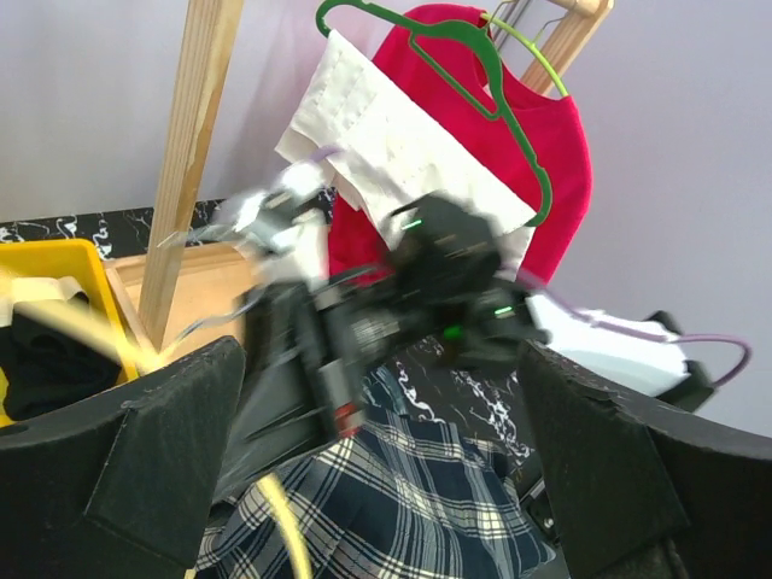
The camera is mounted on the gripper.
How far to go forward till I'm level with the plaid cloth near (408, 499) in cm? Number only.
5.9
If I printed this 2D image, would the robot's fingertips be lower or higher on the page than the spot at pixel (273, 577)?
higher
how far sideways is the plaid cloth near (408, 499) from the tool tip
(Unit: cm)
2.1 right
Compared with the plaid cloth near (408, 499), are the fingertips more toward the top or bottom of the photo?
top
